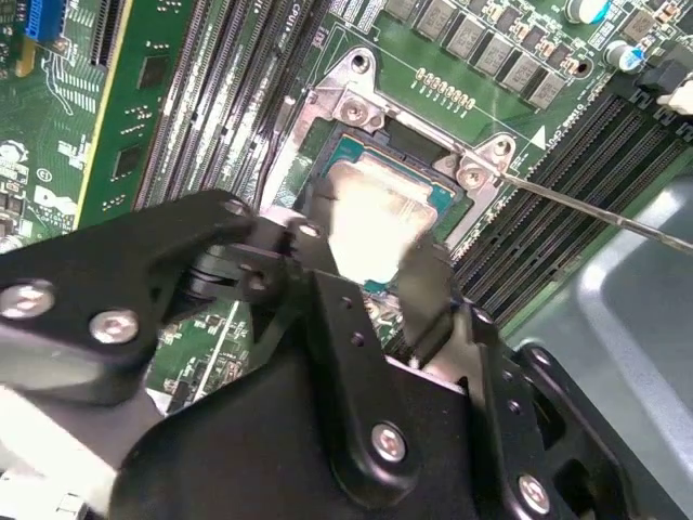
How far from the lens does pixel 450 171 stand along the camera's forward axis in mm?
150

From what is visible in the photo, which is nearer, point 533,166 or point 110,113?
point 110,113

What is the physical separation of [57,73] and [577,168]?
6.91 inches

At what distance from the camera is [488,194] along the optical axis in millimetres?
156

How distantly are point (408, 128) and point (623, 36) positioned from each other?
68 millimetres

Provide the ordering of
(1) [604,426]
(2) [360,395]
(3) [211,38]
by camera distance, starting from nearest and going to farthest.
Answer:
1. (2) [360,395]
2. (1) [604,426]
3. (3) [211,38]

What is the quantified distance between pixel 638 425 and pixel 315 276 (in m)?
0.118

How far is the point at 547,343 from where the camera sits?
17.8 centimetres

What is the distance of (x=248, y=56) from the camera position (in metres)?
0.130

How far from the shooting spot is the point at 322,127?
5.61 inches

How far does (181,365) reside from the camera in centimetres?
21.3

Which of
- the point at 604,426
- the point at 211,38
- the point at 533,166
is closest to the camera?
the point at 604,426

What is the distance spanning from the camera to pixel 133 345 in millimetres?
60

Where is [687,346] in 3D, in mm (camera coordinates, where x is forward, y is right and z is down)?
(133, 107, 28)

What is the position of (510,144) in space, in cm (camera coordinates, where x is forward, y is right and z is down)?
(14.6, 5.7, -3.9)

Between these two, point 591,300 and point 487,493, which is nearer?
point 487,493

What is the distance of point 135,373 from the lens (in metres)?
0.061

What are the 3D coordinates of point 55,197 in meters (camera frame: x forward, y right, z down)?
(0.160, -0.108, -0.023)

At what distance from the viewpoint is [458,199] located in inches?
6.03

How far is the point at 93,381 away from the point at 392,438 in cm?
4.2

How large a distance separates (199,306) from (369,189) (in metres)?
0.074

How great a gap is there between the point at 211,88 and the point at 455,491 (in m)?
0.128

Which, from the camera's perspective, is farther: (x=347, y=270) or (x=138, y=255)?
(x=347, y=270)
